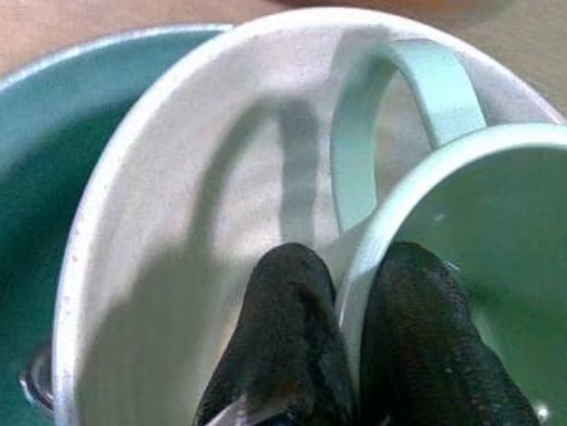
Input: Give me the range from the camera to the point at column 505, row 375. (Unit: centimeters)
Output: about 6.6cm
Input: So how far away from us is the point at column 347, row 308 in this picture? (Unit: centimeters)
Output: about 7.8cm
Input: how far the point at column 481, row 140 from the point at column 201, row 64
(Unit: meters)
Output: about 0.058m
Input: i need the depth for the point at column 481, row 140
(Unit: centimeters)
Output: about 9.3cm
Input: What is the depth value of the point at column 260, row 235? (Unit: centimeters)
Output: about 16.3cm
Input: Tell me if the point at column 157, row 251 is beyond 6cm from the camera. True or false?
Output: true
